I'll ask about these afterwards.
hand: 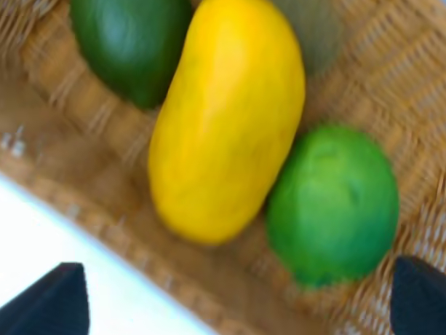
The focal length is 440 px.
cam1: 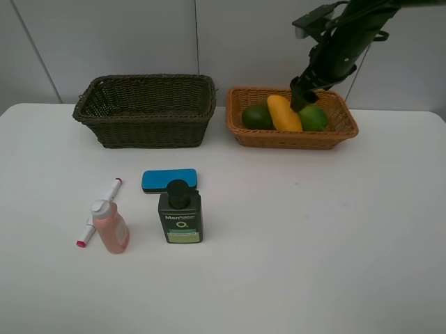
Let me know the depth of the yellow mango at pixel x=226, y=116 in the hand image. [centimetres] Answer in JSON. {"result_cm": 18.4}
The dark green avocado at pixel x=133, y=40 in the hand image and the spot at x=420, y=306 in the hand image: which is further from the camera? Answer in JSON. {"result": "dark green avocado at pixel x=133, y=40 in the hand image"}
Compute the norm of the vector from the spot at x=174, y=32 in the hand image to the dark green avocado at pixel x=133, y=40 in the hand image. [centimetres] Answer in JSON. {"result_cm": 1.9}
